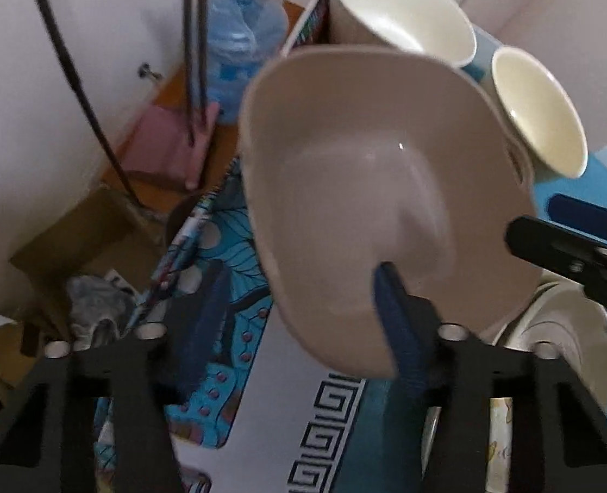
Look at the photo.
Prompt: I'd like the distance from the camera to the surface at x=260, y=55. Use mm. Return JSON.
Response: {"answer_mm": 721}

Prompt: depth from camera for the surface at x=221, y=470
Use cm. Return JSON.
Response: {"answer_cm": 14.2}

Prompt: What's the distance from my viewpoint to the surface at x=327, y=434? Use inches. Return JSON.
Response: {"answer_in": 6.4}

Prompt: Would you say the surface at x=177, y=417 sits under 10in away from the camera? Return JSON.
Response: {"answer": true}

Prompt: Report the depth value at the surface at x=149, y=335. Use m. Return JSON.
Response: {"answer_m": 0.078}

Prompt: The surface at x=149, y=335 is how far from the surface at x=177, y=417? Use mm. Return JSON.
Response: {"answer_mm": 96}

